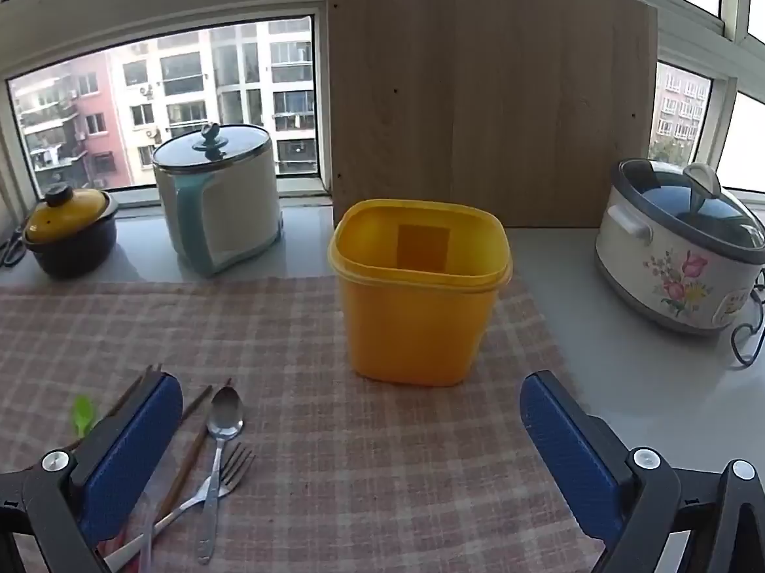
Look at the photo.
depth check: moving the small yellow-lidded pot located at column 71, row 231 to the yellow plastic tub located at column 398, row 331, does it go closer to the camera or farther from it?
closer
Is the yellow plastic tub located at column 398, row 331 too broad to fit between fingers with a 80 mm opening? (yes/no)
yes
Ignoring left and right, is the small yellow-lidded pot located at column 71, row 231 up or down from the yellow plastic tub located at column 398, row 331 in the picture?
up
